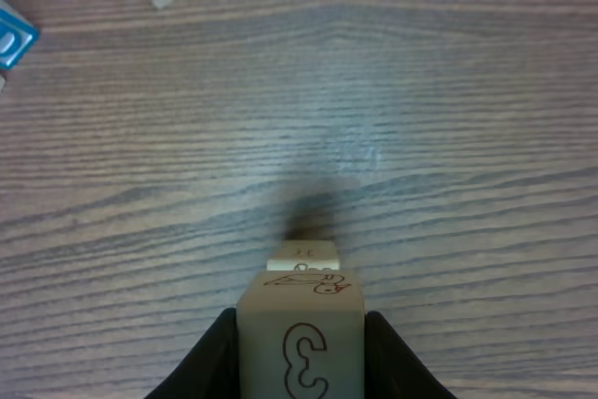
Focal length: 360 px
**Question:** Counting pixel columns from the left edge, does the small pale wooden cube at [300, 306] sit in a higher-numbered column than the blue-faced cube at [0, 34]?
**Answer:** yes

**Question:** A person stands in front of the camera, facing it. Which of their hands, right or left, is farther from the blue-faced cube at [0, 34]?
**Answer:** left

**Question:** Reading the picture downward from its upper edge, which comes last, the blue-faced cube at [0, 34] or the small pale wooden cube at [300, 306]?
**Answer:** the small pale wooden cube

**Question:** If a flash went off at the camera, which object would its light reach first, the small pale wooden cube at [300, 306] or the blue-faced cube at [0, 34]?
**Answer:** the small pale wooden cube

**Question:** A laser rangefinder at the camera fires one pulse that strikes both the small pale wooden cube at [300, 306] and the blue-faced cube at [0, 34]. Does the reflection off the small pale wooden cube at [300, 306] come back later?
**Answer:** no

